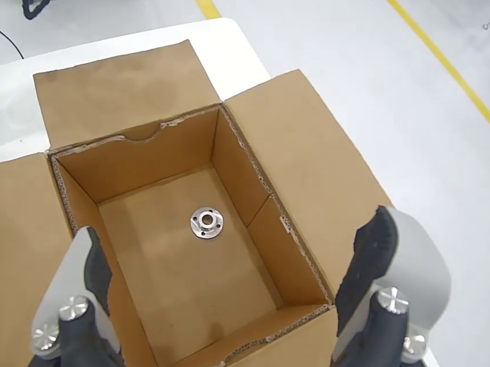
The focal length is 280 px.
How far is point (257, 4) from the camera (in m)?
1.648
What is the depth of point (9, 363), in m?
0.241
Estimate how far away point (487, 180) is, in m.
1.417
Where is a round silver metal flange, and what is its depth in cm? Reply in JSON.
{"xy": [206, 221], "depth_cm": 47.4}
